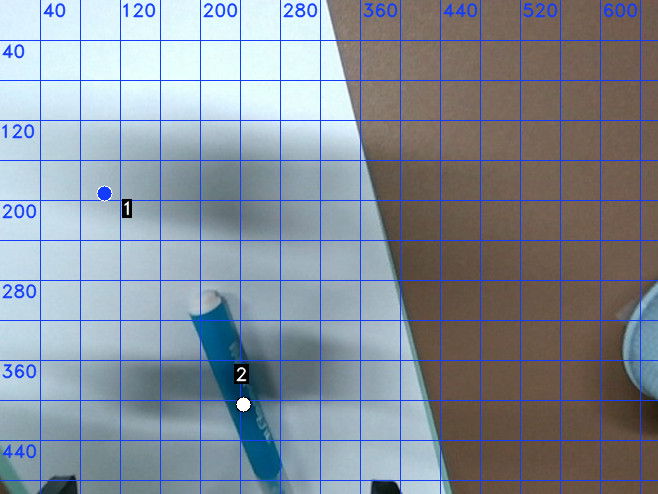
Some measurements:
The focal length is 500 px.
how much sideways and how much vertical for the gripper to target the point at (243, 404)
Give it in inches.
Right: 0.1 inches, up: 0.3 inches

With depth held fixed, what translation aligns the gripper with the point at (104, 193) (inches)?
Left: 2.2 inches, up: 4.1 inches

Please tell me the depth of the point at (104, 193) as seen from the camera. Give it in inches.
8.2 inches

